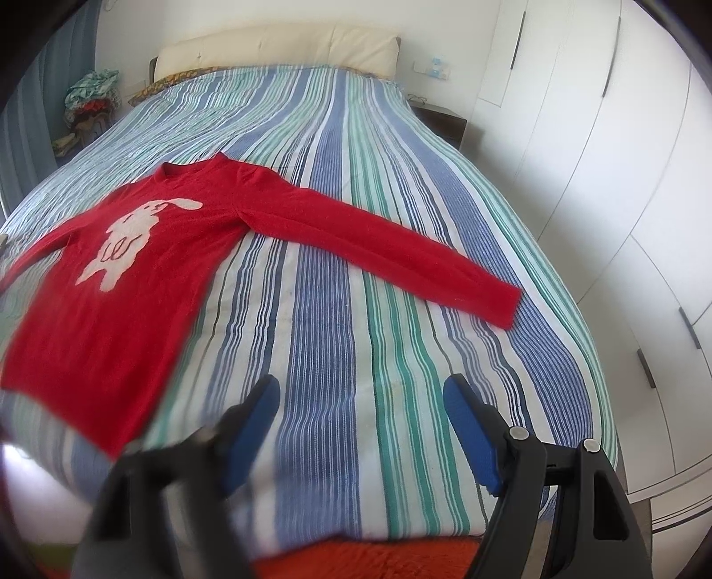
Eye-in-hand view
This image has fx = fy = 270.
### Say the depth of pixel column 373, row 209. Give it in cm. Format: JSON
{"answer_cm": 36.2}

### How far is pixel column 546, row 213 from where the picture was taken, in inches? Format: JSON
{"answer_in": 39.0}

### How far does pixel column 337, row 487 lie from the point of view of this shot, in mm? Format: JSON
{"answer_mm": 137}

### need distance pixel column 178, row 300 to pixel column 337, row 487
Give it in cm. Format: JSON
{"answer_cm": 21.2}

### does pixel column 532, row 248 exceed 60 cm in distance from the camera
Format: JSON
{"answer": false}

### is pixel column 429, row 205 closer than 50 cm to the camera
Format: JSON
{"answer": true}

